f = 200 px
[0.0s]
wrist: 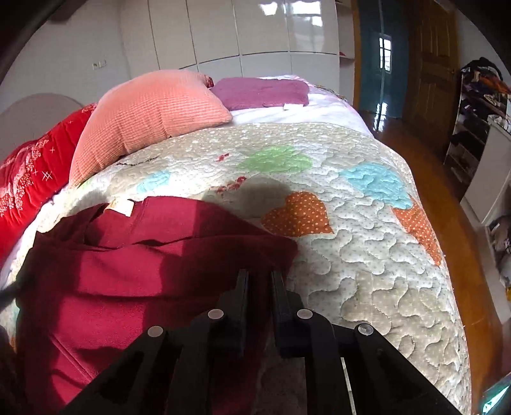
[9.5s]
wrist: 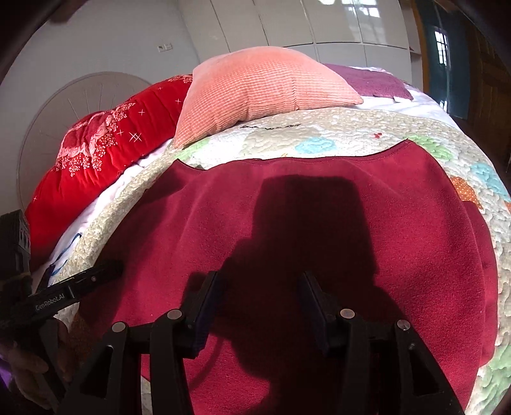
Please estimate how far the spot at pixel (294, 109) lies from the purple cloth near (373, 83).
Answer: 31.8 centimetres
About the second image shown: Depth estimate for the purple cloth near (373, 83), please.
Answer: 39.1 centimetres
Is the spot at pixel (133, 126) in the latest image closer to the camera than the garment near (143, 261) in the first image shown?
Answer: No
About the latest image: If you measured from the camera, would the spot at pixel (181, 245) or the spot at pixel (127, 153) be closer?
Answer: The spot at pixel (181, 245)
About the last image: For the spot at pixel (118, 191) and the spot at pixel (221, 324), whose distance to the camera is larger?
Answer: The spot at pixel (118, 191)
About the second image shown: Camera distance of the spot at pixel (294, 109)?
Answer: 36.9 centimetres
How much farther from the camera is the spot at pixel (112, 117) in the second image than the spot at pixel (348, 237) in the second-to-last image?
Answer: 24.6 centimetres
